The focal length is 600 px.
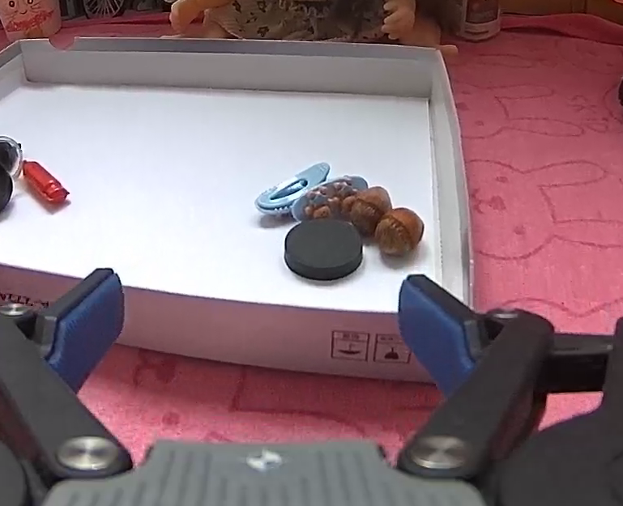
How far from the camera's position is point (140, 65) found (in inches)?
15.09

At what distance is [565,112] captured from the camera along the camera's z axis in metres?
0.360

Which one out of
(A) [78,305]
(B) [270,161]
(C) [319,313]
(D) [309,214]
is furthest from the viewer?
(B) [270,161]

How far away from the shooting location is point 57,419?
0.065 m

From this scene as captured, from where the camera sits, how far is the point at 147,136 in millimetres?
337

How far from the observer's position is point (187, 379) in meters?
0.210

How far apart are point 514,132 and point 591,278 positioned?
128mm

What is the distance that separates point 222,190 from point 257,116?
0.078 m

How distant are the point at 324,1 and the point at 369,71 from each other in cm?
9.5

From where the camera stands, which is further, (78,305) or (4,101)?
(4,101)

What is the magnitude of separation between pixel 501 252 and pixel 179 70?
243mm

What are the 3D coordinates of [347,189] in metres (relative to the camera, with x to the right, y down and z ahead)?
(0.016, -0.029, 0.274)

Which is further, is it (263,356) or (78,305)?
(263,356)

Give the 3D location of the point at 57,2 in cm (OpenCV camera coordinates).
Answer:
(-23.4, -22.4, 48.4)

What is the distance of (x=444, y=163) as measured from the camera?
0.289 m

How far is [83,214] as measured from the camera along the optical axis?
280 mm

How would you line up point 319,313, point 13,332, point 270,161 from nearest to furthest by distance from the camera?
point 13,332
point 319,313
point 270,161

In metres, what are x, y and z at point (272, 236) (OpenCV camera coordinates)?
(-0.017, -0.007, 0.270)

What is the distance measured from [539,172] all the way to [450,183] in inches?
3.08

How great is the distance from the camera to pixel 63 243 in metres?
0.264

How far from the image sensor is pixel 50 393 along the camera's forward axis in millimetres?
70

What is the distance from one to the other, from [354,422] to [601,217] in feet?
0.550

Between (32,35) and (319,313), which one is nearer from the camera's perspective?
(319,313)
